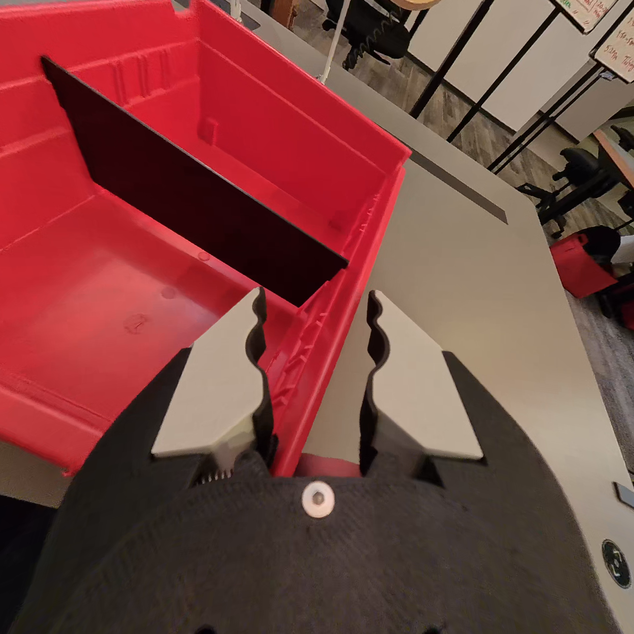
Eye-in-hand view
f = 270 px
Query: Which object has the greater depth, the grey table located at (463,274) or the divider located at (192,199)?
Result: the grey table
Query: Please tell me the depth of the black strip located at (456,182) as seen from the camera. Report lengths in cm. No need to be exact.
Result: 52 centimeters
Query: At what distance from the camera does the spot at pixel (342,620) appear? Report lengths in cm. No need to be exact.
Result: 4 centimeters
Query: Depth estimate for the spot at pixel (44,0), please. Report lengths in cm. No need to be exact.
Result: 29 centimeters
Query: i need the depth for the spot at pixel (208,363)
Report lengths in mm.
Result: 84 millimeters
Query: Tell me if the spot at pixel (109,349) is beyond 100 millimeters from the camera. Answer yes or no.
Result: yes
